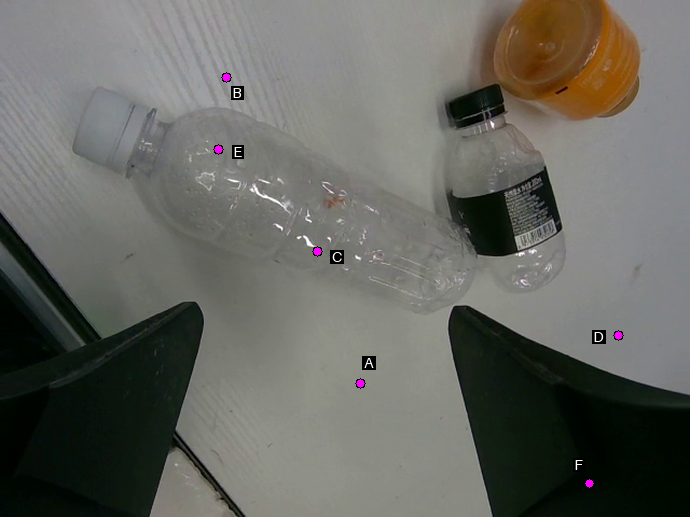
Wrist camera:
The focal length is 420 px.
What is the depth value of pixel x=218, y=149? 7.0 inches
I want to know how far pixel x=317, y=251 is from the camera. 8.2 inches
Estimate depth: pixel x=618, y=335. 17.9 inches
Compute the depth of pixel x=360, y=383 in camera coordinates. 12.4 inches
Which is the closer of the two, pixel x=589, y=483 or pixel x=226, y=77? pixel x=589, y=483
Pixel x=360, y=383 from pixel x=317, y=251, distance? 5.7 inches
